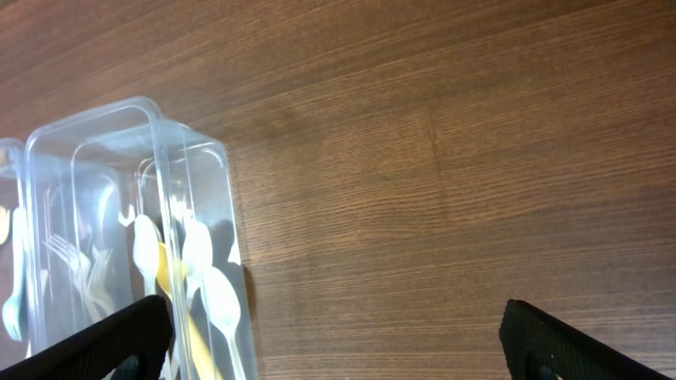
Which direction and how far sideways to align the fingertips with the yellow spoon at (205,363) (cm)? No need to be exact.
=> About 12 cm to the left.
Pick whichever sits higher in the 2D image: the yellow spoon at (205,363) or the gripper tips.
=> The gripper tips are higher in the 2D image.
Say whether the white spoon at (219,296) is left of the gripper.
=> Yes.
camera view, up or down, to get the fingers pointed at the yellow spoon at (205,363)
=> It's down.
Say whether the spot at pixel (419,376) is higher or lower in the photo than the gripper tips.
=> The spot at pixel (419,376) is lower in the photo.
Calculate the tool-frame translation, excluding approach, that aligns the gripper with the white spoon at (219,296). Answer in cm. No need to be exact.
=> You'd move 11 cm to the left and 14 cm down.
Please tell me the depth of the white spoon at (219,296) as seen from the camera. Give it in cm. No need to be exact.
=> Close to 31 cm.
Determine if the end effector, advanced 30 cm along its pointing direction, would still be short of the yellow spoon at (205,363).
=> No.
